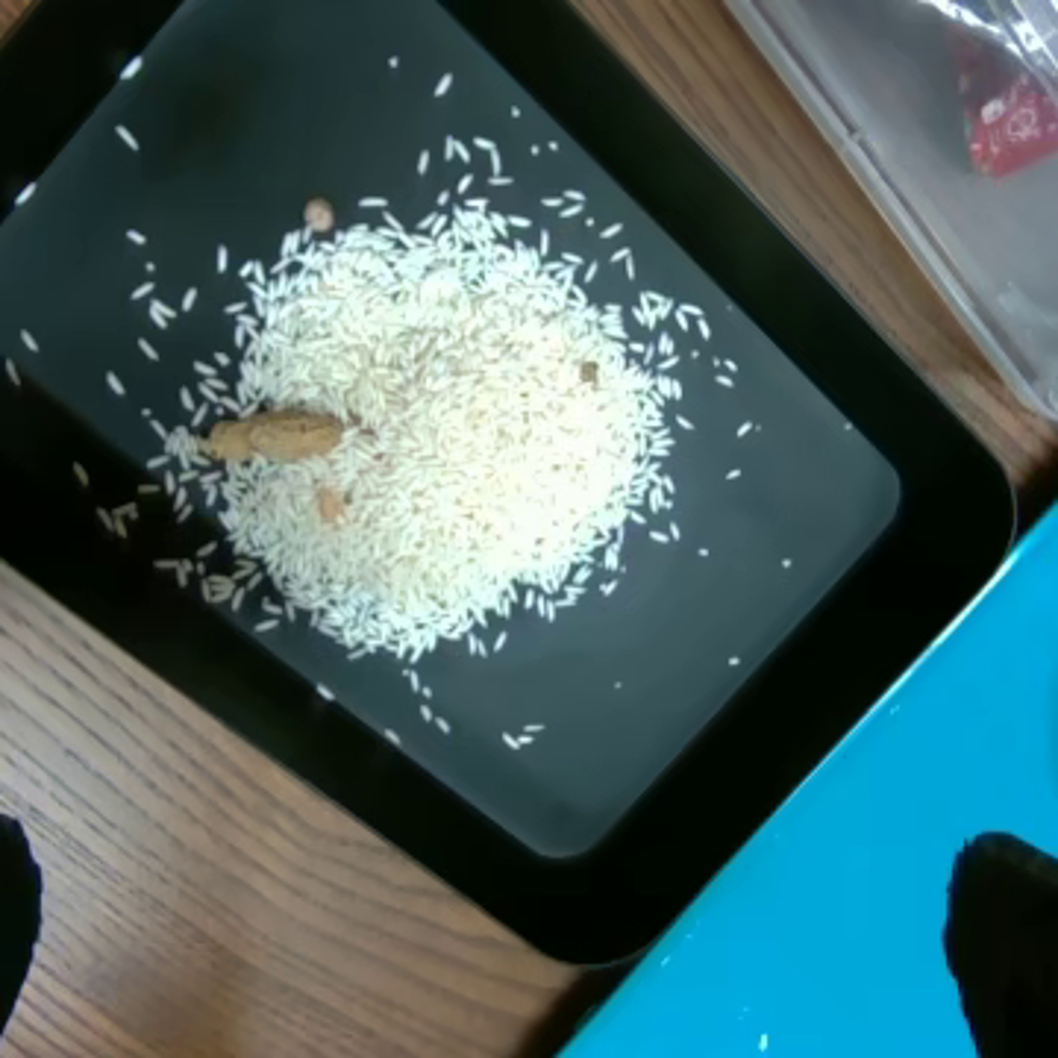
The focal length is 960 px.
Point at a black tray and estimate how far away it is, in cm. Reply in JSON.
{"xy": [583, 827], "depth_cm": 30.5}
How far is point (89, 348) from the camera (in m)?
0.253
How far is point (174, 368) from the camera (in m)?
0.257
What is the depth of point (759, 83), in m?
0.266
